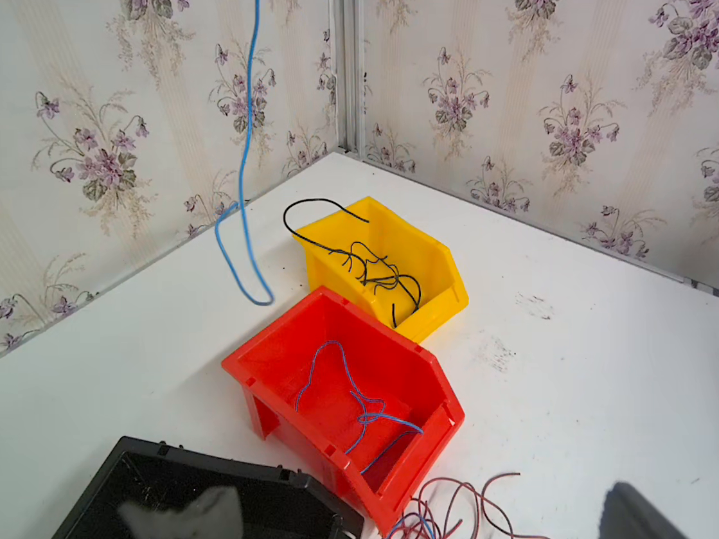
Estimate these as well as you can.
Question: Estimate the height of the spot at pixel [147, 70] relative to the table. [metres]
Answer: roughly 0.19 m

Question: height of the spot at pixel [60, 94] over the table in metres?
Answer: roughly 0.19 m

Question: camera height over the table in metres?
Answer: roughly 0.38 m

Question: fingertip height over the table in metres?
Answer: roughly 0.29 m

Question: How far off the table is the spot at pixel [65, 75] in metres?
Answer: roughly 0.21 m

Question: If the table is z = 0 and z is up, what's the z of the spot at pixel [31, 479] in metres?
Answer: roughly 0.00 m

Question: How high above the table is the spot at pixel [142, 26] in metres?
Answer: roughly 0.24 m

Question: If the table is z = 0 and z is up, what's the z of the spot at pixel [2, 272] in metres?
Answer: roughly 0.05 m

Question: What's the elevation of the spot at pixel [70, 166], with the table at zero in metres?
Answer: roughly 0.12 m

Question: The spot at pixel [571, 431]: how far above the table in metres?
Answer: roughly 0.00 m

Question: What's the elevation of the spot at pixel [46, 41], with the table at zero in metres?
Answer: roughly 0.24 m

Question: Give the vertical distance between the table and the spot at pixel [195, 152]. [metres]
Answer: roughly 0.08 m

